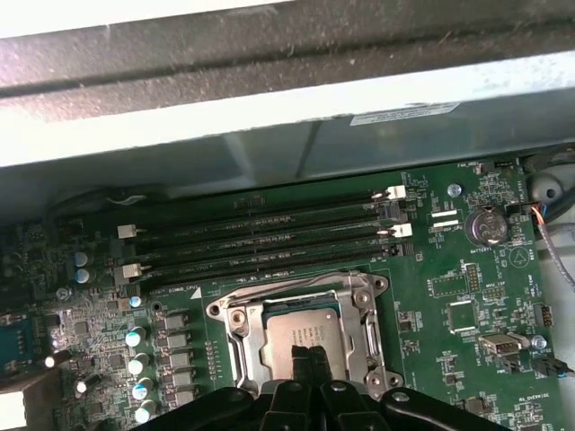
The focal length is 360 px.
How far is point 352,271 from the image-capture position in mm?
197

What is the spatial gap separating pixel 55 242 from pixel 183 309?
0.08m

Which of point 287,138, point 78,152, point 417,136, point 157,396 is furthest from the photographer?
point 157,396

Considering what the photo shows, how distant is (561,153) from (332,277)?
0.14 meters

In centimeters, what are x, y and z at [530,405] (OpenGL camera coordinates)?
(14.0, -10.7, -20.3)

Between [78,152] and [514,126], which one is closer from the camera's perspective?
[78,152]

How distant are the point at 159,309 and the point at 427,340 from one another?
0.501ft

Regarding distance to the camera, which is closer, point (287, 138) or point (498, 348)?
point (287, 138)

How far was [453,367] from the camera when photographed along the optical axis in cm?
20.2

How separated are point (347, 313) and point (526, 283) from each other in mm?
109

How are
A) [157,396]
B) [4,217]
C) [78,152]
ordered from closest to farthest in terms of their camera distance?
[78,152] → [4,217] → [157,396]

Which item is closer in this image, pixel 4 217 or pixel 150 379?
pixel 4 217

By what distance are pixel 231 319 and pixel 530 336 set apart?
0.17 m

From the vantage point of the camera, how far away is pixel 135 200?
0.603 ft

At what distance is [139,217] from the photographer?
0.653 ft

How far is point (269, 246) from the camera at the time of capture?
19.8 cm

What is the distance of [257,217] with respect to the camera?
0.20 meters

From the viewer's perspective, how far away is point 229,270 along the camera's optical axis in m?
0.20

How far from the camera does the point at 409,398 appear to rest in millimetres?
101

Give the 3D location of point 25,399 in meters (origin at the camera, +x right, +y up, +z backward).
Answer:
(-0.125, -0.085, -0.167)

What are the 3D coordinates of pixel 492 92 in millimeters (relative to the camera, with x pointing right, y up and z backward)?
(32, 20, -56)

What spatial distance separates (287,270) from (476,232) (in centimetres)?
10.9

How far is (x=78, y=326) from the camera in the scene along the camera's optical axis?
7.68 inches
